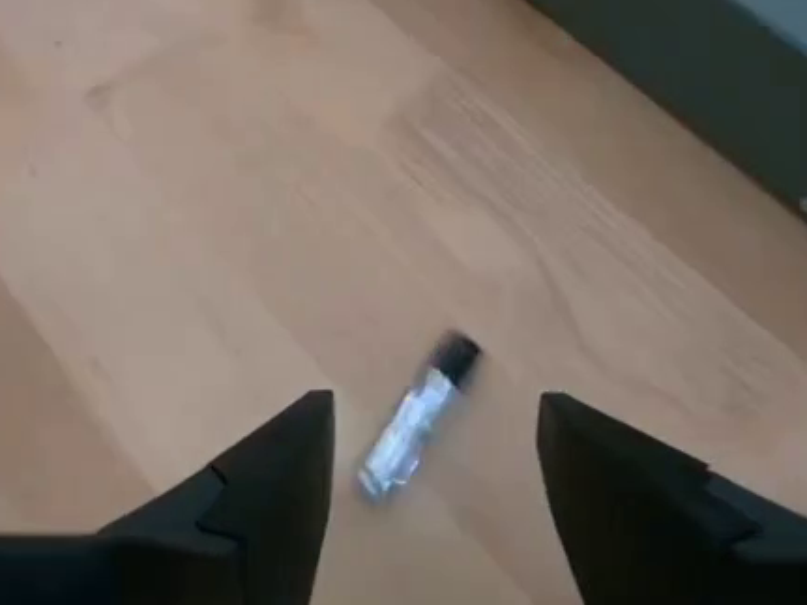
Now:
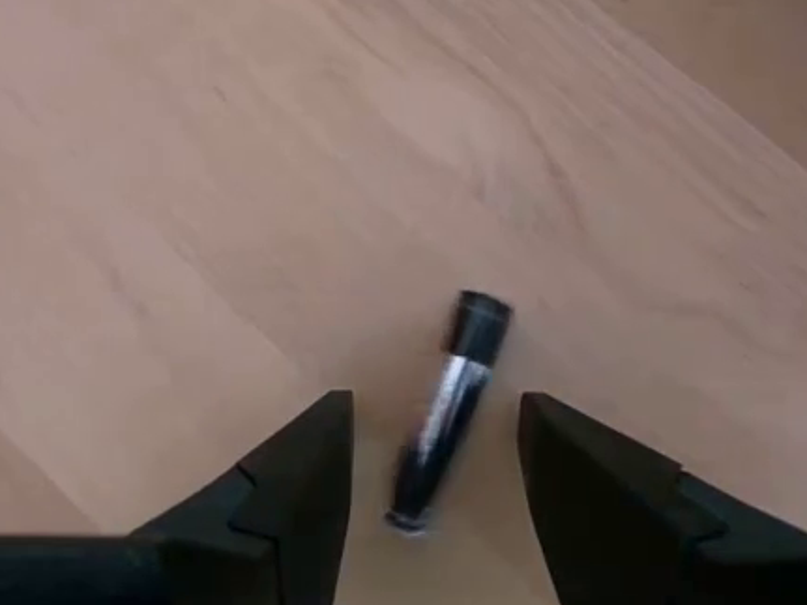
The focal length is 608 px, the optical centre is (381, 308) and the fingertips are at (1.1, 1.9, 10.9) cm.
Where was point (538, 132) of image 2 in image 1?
[542, 257]
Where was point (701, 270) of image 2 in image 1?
[655, 361]
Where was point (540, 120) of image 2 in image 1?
[545, 250]
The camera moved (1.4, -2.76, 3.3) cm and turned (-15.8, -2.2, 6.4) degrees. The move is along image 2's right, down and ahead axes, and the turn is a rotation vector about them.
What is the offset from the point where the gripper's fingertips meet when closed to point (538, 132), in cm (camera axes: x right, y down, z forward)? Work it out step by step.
In image 1: (542, 257)
Lens distortion: small
Without the rotation = (542, 257) rotated by (15.8, 2.2, -6.4) degrees = (562, 57)
Parallax in y = 57 - 132 = -75 px
Pixels from centre = 57 - 308 = -251 px
Depth = (focal length · move down - pixels from centre · move ahead) / parallax = (608 · (-2.76) - (-251) · 3.3) / (-75) = (-1678.08 - (-828.3)) / (-75) = -849.78 / (-75) = 11.3 cm
Right of the camera = (x - centre x) · depth / focal length = (538 - 381) · 11.3 / 608 = 2.9 cm
Down from the camera = (y - centre y) · depth / focal length = (132 - 308) · 11.3 / 608 = -3.3 cm
From the fingertips = (right, down, depth) - fingertips = (2.9, -3.3, 11.3) - (1.1, 1.9, 10.9) = (1.8, -5.2, 0.4) cm
Would the fingertips close on that exact spot? no
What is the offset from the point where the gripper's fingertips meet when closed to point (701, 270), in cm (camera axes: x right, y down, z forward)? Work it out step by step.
In image 1: (655, 361)
Lens distortion: small
Without the rotation = (655, 361) rotated by (15.8, 2.2, -6.4) degrees = (685, 158)
Parallax in y = 158 - 270 = -112 px
Pixels from centre = 158 - 308 = -150 px
Depth = (focal length · move down - pixels from centre · move ahead) / parallax = (608 · (-2.76) - (-150) · 3.3) / (-112) = (-1678.08 - (-495)) / (-112) = -1183.08 / (-112) = 10.6 cm
Right of the camera = (x - centre x) · depth / focal length = (701 - 381) · 10.6 / 608 = 5.6 cm
Down from the camera = (y - centre y) · depth / focal length = (270 - 308) · 10.6 / 608 = -0.7 cm
From the fingertips = (right, down, depth) - fingertips = (5.6, -0.7, 10.6) - (1.1, 1.9, 10.9) = (4.5, -2.6, -0.3) cm
Would the fingertips close on that exact spot? no
